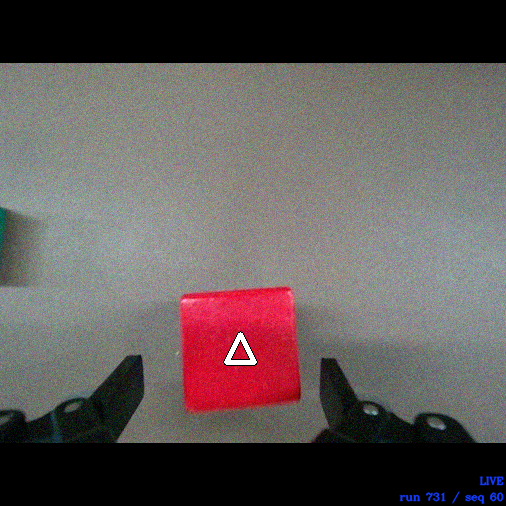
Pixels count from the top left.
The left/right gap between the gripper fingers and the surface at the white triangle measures four millimetres to the right.
